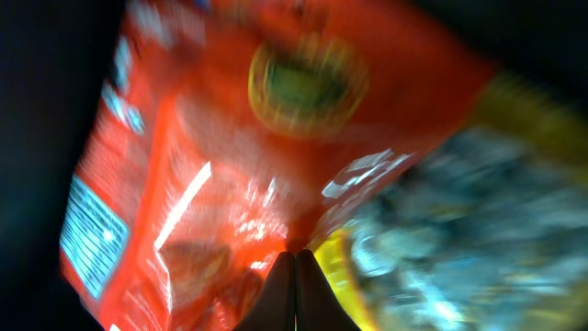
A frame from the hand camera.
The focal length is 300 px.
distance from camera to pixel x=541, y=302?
Close to 9.1 cm.
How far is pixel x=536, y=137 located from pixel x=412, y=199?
roughly 3.9 cm
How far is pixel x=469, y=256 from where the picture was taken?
Roughly 9.6 cm.
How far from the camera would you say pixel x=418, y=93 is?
8.8 cm.
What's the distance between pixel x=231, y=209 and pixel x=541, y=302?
It's about 10.3 cm.
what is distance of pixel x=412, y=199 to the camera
The depth is 9.9 cm.
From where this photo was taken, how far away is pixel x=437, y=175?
Pixel x=437, y=175 sits about 9.6 cm away.
